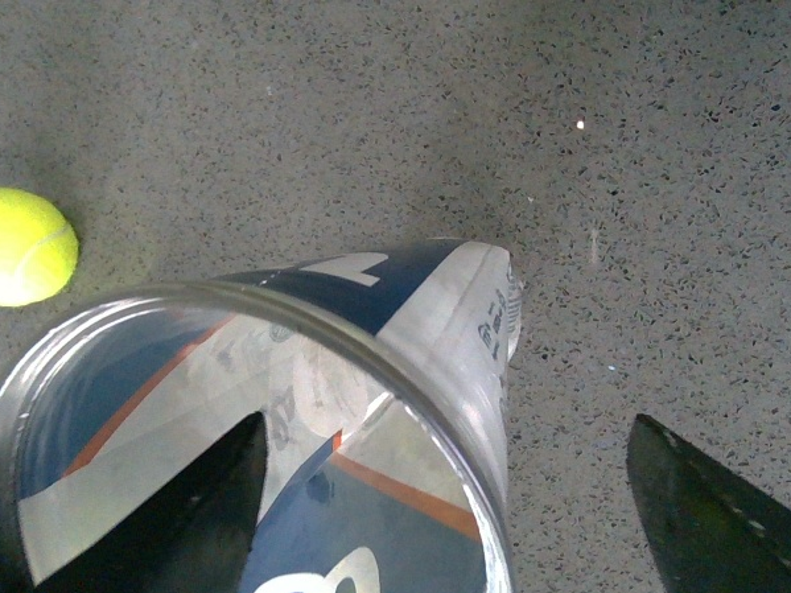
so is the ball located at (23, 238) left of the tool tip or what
Yes
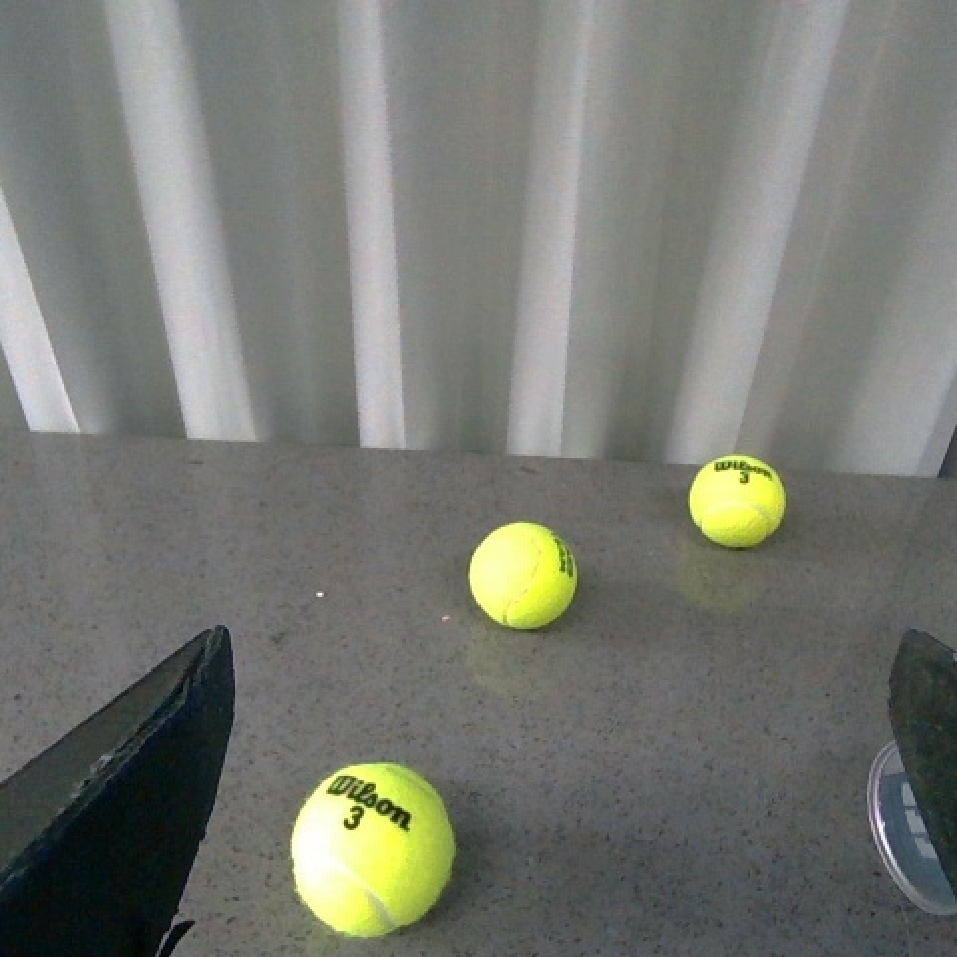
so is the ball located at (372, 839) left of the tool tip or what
Yes
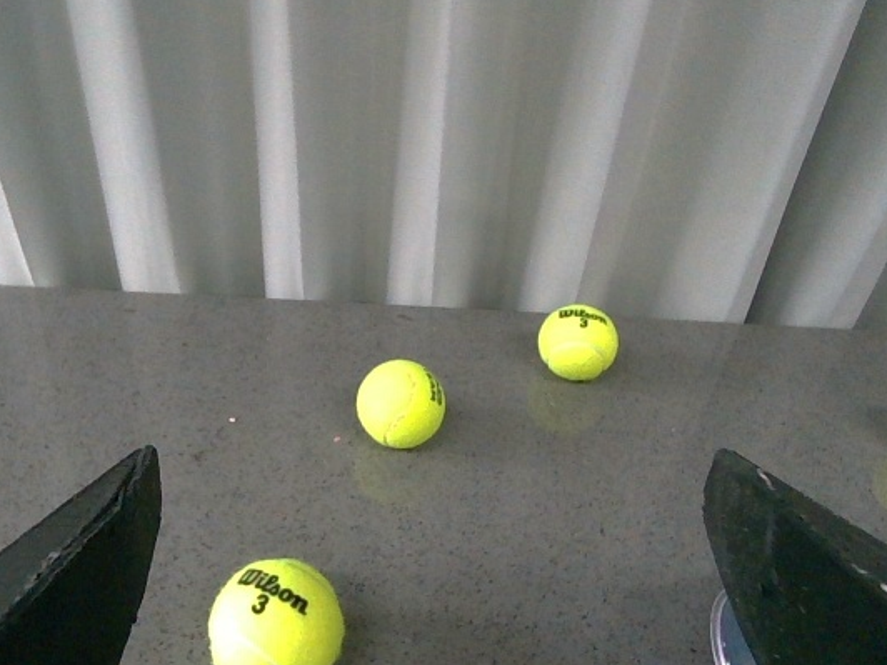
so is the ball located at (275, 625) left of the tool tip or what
Yes
